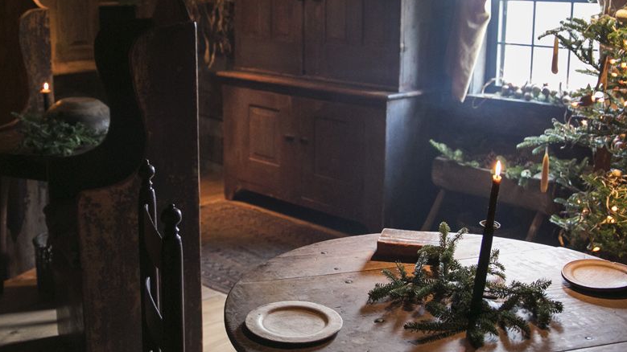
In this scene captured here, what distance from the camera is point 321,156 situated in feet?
17.4

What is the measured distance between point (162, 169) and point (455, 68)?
2408mm

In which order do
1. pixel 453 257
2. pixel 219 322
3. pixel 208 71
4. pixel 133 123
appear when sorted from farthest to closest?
pixel 208 71
pixel 219 322
pixel 133 123
pixel 453 257

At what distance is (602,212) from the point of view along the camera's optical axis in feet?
12.0

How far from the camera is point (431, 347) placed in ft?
6.54

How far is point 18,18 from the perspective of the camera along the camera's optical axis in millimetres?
4573

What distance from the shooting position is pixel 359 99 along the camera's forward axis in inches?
199

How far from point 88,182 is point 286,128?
2.42 meters

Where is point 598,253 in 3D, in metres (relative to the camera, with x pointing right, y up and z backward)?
(1.20, -0.33, -3.73)

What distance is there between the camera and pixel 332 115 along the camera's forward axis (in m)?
5.20

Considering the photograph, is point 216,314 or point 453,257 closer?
point 453,257

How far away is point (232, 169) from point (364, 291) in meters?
3.75

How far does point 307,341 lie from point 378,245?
639 millimetres

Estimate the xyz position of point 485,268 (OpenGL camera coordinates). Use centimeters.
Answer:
(39, -21, -200)

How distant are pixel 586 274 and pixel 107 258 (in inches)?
66.5

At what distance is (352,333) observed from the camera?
2039 mm

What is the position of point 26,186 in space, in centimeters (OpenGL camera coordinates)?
(-150, -6, -435)

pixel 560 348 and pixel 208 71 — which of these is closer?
pixel 560 348

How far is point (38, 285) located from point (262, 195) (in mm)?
2098

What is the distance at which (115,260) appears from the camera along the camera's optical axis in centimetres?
317

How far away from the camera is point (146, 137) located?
10.1 feet

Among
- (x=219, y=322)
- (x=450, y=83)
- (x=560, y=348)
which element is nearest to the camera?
(x=560, y=348)

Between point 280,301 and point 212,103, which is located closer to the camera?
point 280,301
